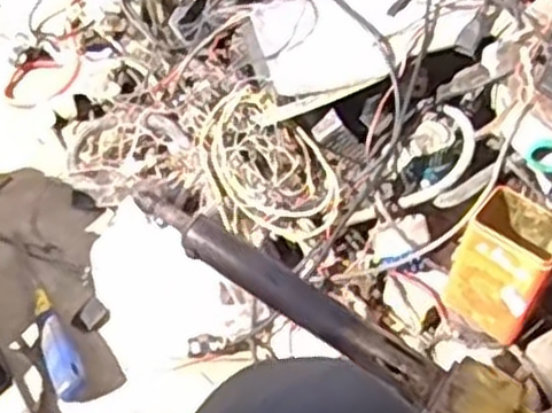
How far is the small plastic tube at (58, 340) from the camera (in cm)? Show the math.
Endpoints: (36, 289), (77, 401)
True size ≈ 12.1 cm
Apparent size = sqrt((77 - 36)^2 + (401 - 289)^2) = 119 px
Focal length ≈ 880 px
Distance = focal length * true size / apparent size = 880 * 12.1 / 119 = 89.5 cm
